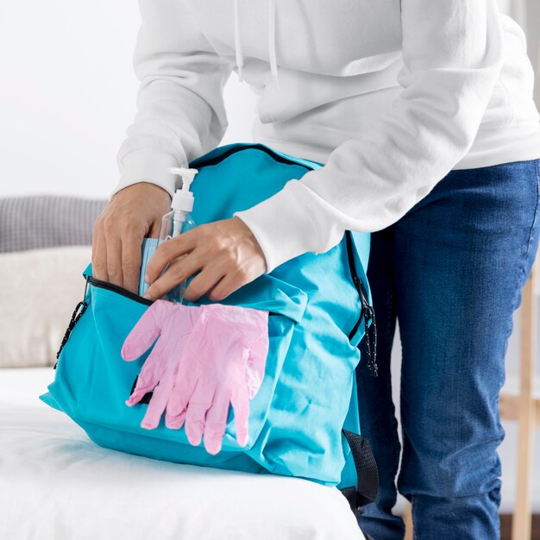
The maximum extent of the pump dispenser nozzle is roughly 5 centimeters.
Of the blue jeans and the pink latex glove at [218, 374], the one with the larger depth is the blue jeans.
A string stretched from the blue jeans at [448, 348] to the hand sanitizer bottle at [179, 219] would measure 40 centimeters.
The pink latex glove at [218, 374] measures 8 centimeters across.
